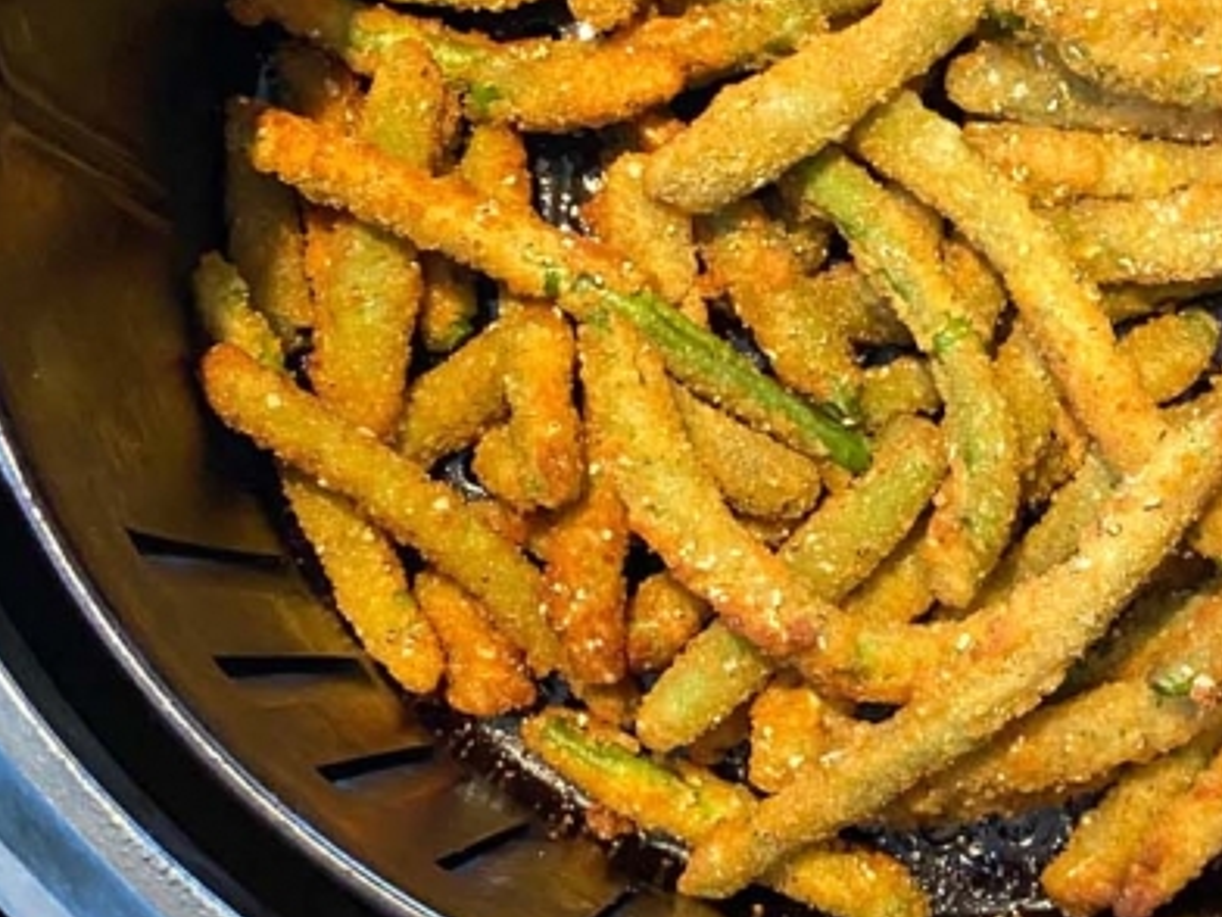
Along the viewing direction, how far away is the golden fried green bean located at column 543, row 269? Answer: 35.1 cm
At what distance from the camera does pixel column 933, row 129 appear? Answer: 35.5 cm
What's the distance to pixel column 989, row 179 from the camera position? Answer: 35.4 cm
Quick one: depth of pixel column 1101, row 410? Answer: 34.8 cm
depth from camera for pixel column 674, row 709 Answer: 35.4 cm
